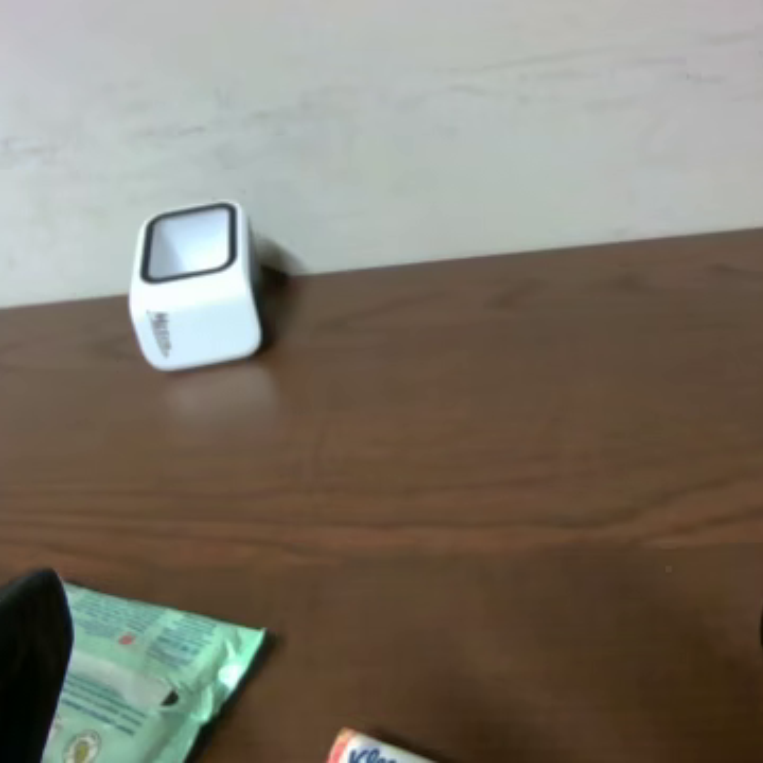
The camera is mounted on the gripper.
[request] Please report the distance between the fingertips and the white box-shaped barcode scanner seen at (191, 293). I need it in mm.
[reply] 417mm
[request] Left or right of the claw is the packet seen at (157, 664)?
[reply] Left
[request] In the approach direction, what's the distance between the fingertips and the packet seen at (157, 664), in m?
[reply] 0.118m
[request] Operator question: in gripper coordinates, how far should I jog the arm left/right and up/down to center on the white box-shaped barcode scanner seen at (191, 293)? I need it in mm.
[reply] Left by 152mm and down by 72mm
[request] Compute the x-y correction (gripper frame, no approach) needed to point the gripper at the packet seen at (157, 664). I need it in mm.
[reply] Left by 96mm and down by 135mm
